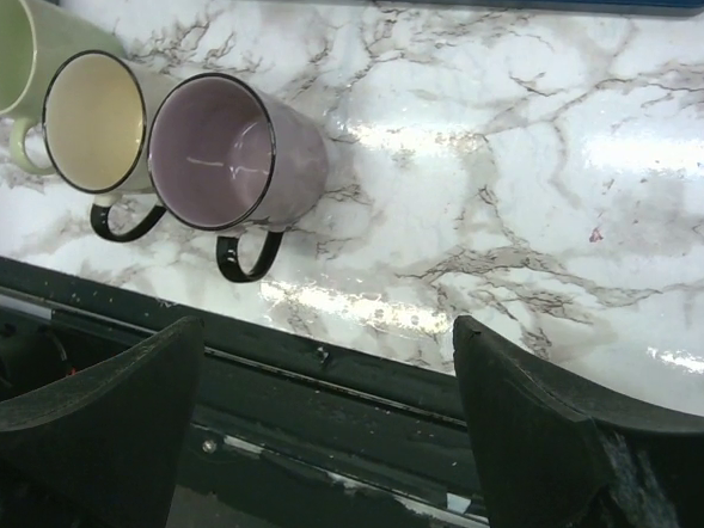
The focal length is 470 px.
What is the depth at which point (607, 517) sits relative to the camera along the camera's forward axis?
6.5 centimetres

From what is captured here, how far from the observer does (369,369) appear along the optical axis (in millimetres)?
345

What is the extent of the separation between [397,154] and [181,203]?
145mm

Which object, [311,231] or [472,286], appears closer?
[472,286]

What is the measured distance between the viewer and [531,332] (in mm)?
302

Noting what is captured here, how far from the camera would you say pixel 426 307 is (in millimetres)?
323

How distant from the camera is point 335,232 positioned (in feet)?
1.116

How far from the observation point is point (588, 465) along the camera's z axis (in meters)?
0.067

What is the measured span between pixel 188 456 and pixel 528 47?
40.9cm

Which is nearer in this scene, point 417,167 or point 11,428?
point 11,428

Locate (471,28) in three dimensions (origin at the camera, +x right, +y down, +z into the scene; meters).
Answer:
(0.075, -0.149, 0.296)

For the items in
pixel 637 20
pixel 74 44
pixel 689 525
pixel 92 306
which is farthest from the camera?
pixel 92 306

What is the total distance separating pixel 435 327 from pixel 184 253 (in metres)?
0.213

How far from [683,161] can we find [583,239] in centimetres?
6.6

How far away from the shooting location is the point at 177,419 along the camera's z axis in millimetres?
125

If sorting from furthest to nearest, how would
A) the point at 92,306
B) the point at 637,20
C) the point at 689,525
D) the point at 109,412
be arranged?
the point at 92,306 → the point at 637,20 → the point at 109,412 → the point at 689,525

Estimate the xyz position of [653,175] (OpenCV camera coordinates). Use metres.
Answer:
(0.174, -0.051, 0.271)

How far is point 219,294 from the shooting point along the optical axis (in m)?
0.380

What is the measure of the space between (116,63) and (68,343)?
279 mm

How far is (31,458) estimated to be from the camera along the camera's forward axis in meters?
0.067

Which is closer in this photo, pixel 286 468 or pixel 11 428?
pixel 11 428

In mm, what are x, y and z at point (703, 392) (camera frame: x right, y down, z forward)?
(205, 75, 273)

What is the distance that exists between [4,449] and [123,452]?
0.035 m
